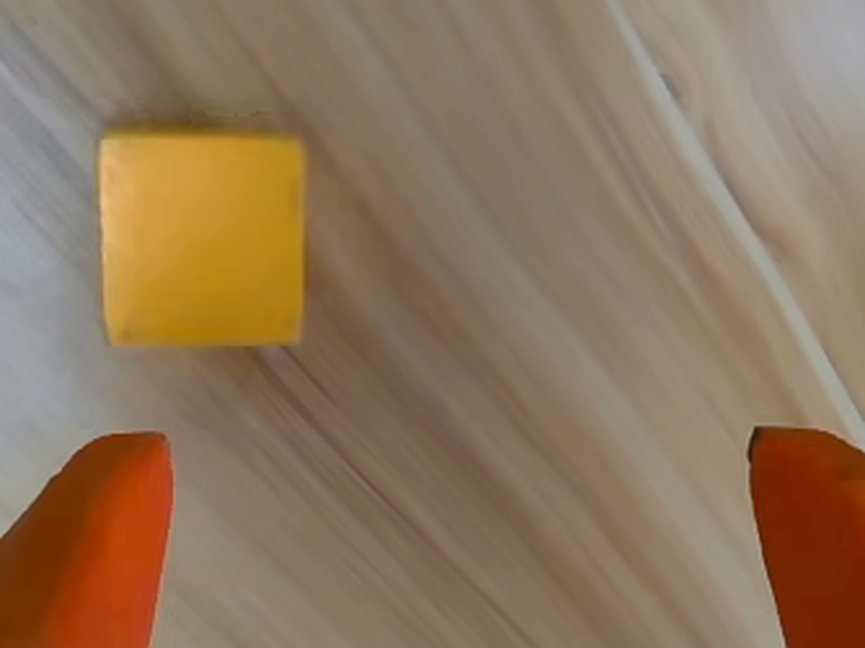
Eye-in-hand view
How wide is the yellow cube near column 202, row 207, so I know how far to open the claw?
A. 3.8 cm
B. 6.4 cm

A. 3.8 cm

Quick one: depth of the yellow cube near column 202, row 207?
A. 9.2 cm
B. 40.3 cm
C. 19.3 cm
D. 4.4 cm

C. 19.3 cm

